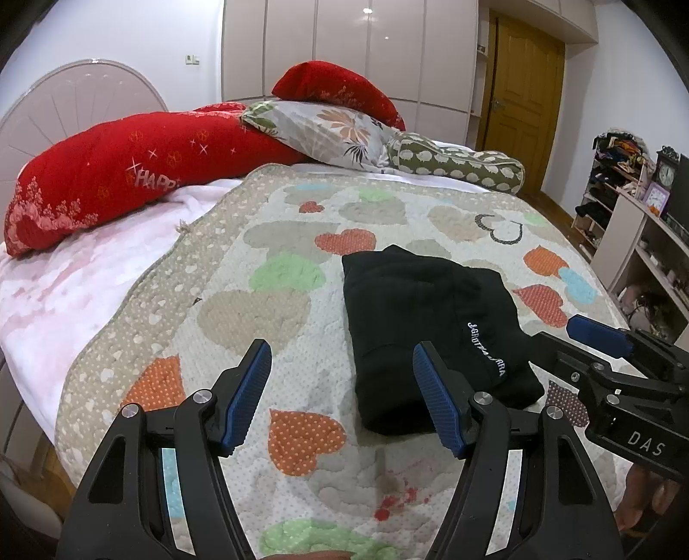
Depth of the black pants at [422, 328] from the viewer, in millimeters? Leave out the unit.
215
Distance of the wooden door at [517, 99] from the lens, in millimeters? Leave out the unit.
1834
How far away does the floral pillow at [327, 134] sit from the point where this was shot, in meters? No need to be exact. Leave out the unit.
0.62
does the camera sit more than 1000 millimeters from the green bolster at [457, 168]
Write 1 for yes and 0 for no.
0
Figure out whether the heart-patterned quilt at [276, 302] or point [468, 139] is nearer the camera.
heart-patterned quilt at [276, 302]
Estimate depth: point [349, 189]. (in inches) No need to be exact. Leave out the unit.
21
